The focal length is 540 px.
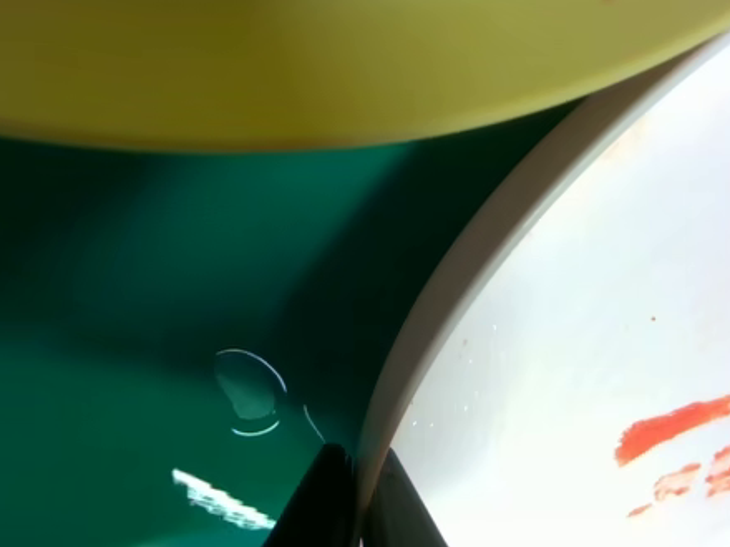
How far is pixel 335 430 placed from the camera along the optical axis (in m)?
0.105

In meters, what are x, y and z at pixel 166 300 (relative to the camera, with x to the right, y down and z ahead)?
(-0.031, 0.004, 0.082)

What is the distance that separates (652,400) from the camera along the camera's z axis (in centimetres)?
12.3

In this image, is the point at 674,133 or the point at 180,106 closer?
the point at 180,106

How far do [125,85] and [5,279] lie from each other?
0.035 m

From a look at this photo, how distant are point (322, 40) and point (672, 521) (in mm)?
163

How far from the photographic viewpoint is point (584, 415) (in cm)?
11.7

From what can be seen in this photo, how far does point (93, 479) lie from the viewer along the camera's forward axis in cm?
9.6

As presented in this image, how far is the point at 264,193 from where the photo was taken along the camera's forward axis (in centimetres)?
7.8

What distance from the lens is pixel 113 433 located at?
3.63 inches

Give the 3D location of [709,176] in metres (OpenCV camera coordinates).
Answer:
(0.060, -0.017, 0.094)

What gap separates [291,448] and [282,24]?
77mm

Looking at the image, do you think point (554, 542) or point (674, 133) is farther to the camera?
point (554, 542)

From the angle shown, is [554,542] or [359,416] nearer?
[359,416]

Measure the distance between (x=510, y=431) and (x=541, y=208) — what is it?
0.167 ft

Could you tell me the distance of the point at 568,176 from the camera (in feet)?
0.273

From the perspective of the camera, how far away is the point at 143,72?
6.0cm

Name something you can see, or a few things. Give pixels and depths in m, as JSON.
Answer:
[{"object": "tray floor", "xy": [40, 345], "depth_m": 0.080}]
